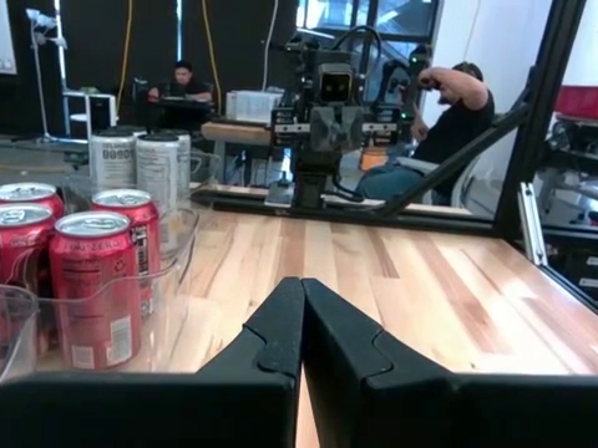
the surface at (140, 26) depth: 2.928 m
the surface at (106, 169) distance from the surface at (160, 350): 0.285 m
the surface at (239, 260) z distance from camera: 0.473 m
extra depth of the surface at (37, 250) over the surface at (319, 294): 0.194 m
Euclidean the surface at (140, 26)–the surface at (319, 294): 3.423 m
